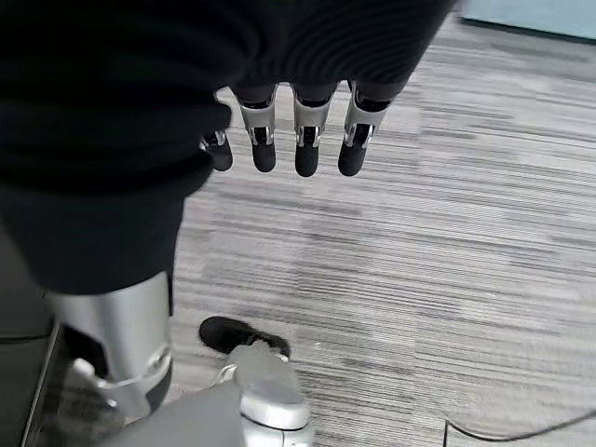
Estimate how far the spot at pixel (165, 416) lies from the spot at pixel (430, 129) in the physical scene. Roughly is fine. Roughly 77 centimetres
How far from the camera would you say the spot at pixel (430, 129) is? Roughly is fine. Roughly 71 centimetres
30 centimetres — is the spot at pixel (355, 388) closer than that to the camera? No
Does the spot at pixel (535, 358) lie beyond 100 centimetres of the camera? No
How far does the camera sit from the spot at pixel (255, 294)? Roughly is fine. Roughly 60 centimetres
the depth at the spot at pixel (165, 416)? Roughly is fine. Roughly 22 centimetres
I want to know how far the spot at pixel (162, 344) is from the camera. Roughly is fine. Roughly 9 centimetres
